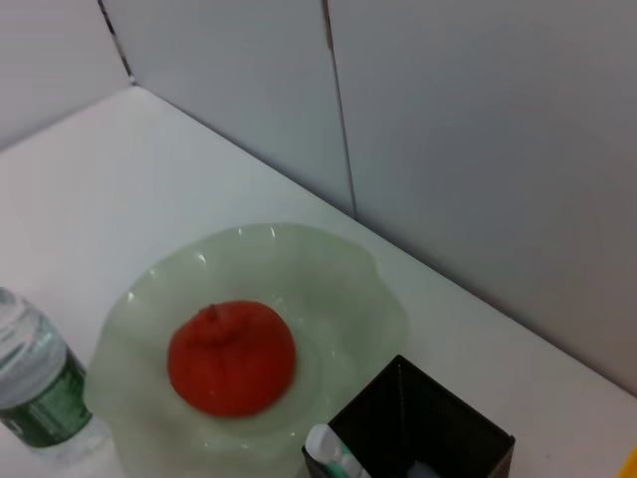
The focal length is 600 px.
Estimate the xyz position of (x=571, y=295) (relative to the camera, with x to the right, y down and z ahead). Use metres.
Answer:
(0.163, 0.036, 0.402)

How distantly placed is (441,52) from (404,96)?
0.172 feet

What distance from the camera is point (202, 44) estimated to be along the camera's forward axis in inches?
23.42

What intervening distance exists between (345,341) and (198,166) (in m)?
0.29

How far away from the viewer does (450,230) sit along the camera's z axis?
1.519 feet

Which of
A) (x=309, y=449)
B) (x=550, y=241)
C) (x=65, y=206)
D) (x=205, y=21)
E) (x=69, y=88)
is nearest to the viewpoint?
(x=309, y=449)

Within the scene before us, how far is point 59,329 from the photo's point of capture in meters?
0.51

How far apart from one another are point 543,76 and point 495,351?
0.20 meters

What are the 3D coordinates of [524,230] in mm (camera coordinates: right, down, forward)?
(132, -6, 401)

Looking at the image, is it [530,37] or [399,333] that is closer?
[530,37]

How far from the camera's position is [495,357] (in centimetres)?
43.5

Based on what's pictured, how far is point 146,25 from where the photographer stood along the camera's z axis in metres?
0.66

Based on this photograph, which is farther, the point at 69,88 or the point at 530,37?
the point at 69,88

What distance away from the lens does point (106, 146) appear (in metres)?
0.70

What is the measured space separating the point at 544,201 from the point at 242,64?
31.3 centimetres

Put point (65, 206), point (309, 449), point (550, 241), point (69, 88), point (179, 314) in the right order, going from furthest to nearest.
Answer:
point (69, 88)
point (65, 206)
point (179, 314)
point (550, 241)
point (309, 449)

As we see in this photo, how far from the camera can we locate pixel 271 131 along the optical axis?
59.2 cm

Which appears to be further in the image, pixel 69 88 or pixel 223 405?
pixel 69 88

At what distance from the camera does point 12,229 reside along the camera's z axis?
0.62 meters

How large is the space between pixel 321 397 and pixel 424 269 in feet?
0.47

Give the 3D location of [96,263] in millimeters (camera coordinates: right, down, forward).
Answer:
(-213, 21, 564)

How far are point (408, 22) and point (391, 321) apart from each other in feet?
0.63

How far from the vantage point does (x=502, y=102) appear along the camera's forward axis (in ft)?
1.16
